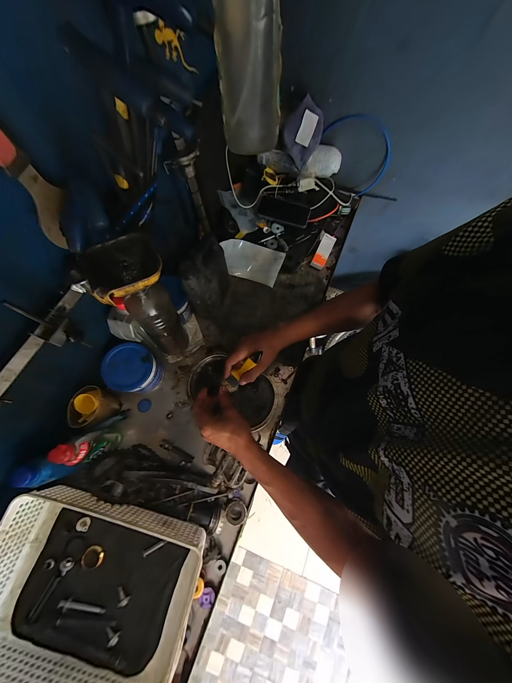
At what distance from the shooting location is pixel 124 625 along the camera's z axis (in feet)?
1.27

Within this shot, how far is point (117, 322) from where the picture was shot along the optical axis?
1.487 feet

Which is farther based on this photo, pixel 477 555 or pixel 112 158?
pixel 112 158

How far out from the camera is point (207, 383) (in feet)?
1.87

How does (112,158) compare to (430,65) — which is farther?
(430,65)

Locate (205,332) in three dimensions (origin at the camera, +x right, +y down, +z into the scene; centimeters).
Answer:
(-13.9, -2.3, 62.1)

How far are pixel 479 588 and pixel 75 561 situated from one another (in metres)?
0.58

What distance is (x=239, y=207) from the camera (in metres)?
0.65

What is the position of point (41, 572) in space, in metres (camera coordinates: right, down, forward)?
(-0.376, 0.405, 0.397)

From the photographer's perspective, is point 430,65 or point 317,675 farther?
point 317,675

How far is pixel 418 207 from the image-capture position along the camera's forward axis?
750mm

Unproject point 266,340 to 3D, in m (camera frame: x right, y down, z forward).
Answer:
(0.023, -0.002, 0.479)

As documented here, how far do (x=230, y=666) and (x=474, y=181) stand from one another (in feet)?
6.77

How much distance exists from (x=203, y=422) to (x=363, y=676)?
164.6cm

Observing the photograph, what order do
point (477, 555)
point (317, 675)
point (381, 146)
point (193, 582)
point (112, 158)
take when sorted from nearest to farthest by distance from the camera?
point (477, 555) → point (112, 158) → point (193, 582) → point (381, 146) → point (317, 675)

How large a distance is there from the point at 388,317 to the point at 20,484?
0.61 metres

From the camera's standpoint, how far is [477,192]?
646 millimetres

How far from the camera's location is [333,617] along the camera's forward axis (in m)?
1.05

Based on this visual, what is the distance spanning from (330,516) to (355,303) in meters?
0.36

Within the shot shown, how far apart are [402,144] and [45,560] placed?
4.106 feet

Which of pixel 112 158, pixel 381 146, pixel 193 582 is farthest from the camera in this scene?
pixel 381 146

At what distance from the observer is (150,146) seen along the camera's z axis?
34.8 centimetres

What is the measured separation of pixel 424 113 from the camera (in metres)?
0.56
